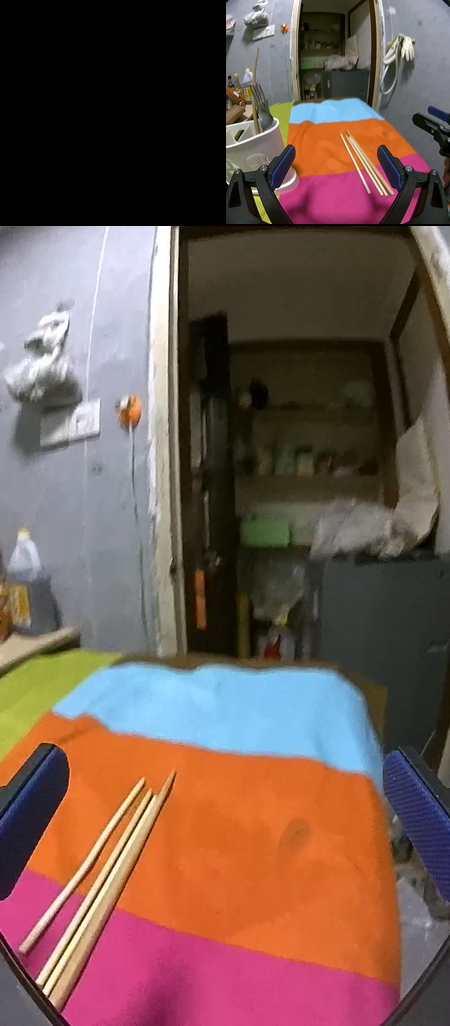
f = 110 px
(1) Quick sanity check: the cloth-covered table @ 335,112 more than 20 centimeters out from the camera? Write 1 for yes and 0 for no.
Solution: 1
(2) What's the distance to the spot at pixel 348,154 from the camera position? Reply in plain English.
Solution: 24 centimeters from the camera.
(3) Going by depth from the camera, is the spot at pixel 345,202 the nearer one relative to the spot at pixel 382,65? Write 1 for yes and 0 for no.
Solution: 1
